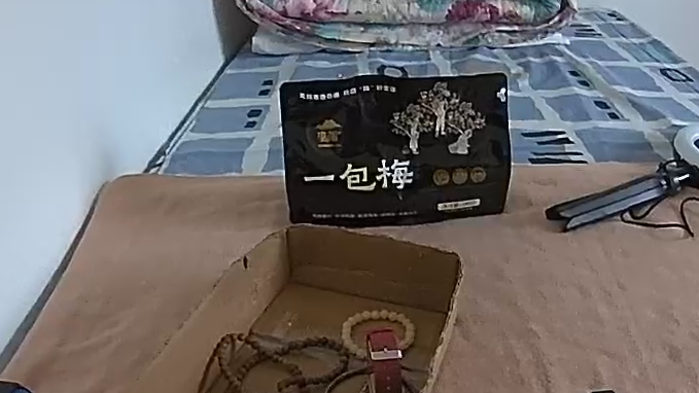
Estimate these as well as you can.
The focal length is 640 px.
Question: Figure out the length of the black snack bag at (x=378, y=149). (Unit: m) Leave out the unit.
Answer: 0.234

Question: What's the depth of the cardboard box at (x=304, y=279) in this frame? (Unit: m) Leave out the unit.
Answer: 0.575

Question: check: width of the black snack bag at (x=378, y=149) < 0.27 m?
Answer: yes

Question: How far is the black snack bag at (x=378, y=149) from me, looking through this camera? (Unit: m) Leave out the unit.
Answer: 0.636

